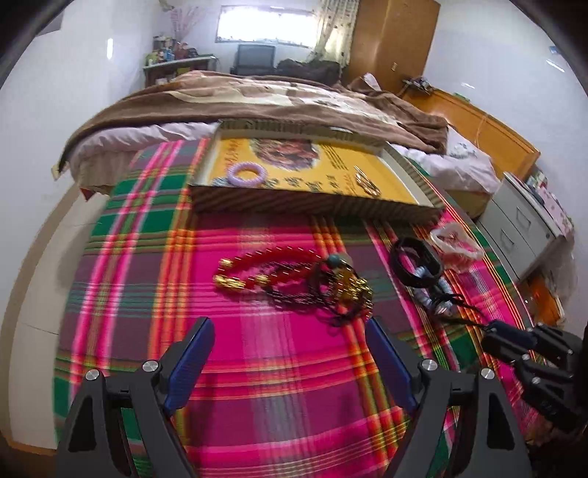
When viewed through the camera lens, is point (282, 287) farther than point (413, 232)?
No

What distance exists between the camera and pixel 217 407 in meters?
0.113

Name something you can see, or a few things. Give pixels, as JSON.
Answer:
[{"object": "lilac bracelet", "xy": [246, 175]}, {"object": "red bead strand", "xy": [271, 265]}]

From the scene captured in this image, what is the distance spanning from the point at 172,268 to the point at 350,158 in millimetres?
333

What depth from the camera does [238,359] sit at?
0.450 ft

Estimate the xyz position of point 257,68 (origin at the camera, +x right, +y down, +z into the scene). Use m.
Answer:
(-0.372, -2.087, 1.828)

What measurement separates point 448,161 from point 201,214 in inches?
39.01

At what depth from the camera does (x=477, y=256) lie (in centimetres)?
20.0

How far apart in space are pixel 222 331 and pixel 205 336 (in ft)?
0.155

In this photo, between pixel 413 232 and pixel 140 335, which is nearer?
pixel 140 335

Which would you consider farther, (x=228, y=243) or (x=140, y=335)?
(x=228, y=243)

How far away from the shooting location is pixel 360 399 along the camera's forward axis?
12.9 centimetres

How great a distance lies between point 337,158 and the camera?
35.0 cm

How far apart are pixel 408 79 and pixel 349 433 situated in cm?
247.6

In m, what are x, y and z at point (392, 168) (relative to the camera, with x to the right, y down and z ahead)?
(0.192, -0.168, 0.375)

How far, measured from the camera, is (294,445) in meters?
0.104

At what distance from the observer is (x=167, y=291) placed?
0.520ft

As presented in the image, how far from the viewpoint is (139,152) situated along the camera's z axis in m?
0.304
